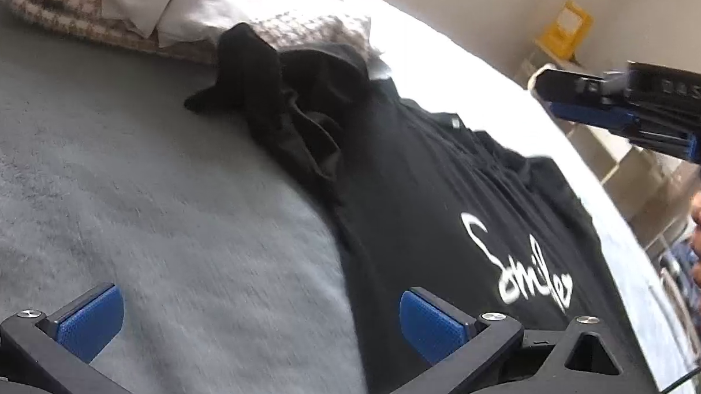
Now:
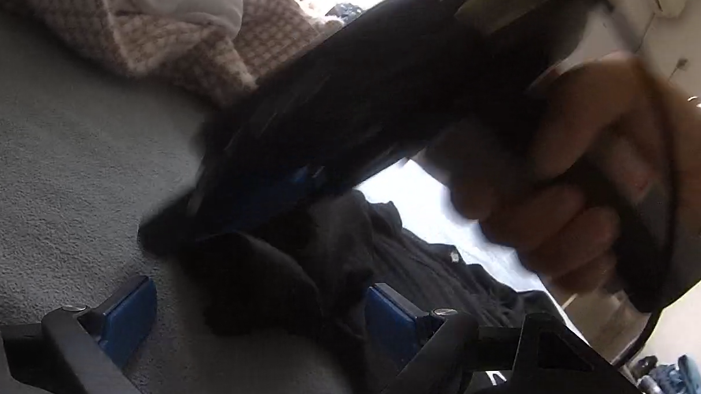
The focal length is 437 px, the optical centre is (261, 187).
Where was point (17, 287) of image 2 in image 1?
[91, 162]
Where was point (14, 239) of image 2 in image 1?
[86, 135]
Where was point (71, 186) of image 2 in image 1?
[118, 97]
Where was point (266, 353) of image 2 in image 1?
[254, 188]
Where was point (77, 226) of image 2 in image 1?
[124, 121]
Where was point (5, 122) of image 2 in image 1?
[65, 64]
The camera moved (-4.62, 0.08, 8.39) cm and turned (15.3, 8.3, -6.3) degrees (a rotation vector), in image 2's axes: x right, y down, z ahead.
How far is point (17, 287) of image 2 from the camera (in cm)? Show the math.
In image 1: (91, 162)
Lens distortion: too large to triangulate
Depth ≈ 11.5 cm
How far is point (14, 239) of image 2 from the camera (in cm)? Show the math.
In image 1: (86, 135)
Lens distortion: too large to triangulate
Depth ≈ 12.8 cm
